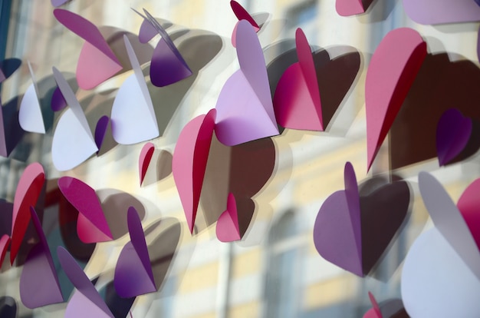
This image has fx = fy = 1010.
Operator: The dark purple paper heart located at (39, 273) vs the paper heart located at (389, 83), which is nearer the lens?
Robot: the paper heart
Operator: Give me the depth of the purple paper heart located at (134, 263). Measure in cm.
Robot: 90.1cm
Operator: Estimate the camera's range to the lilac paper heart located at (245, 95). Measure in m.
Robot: 0.861m
